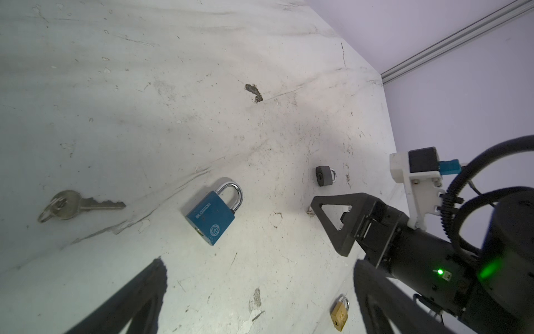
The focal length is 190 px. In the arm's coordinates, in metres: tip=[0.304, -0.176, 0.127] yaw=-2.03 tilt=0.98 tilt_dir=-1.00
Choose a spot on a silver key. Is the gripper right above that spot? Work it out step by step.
Silver key: at (72, 204)
Where the gripper would land: (188, 254)
Error right in the picture ≈ -0.088 m
Error up in the picture ≈ 0.037 m
Picture right, in the arm's axes = (cos(yaw), sin(yaw)) = (cos(-2.03), sin(-2.03)) = (-0.443, -0.896)
Picture up, in the arm's axes = (-sin(yaw), cos(yaw)) = (0.896, -0.443)
Move = error right × picture right + error up × picture up = -0.088 × (-0.443, -0.896) + 0.037 × (0.896, -0.443) = (0.072, 0.062) m
New position = tip + move = (0.304, -0.176) + (0.072, 0.062) = (0.376, -0.114) m
Length of the move = √(0.072² + 0.062²) = 0.095 m
Lined up (within 0.02 m)? 0.095 ≥ 0.02, so no
